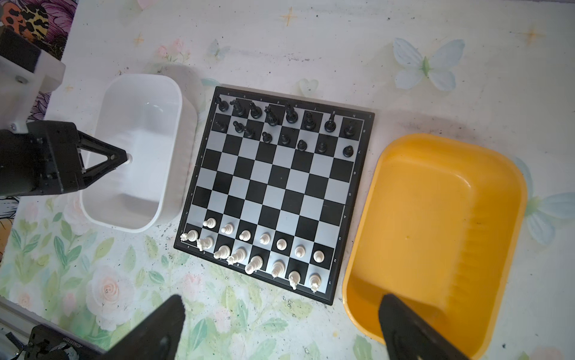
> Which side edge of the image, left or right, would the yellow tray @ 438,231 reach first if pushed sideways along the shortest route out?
right
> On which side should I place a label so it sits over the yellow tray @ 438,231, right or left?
right
